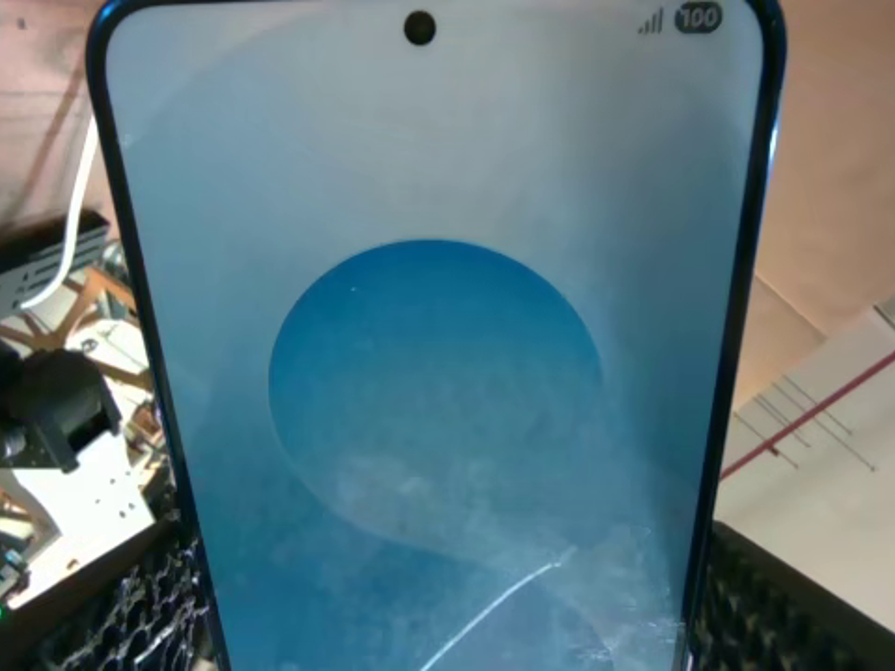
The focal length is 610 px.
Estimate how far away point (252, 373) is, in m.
0.08
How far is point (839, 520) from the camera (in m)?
2.40
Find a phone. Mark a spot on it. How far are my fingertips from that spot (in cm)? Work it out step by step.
Where the fingertips would meet: at (439, 550), depth ~ 9.5 cm
Phone: at (439, 183), depth ~ 7.2 cm
Forward = object depth - fingertip depth = 7.2 - 9.5 = -2.3 cm
Right of the fingertips ~ 0.0 cm
Down from the fingertips ~ -5.2 cm
Total distance = sqrt(forward**2 + right**2 + down**2) = sqrt((-2.3)**2 + 0.0**2 + (-5.2)**2) = 5.7 cm
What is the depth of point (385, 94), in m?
0.07
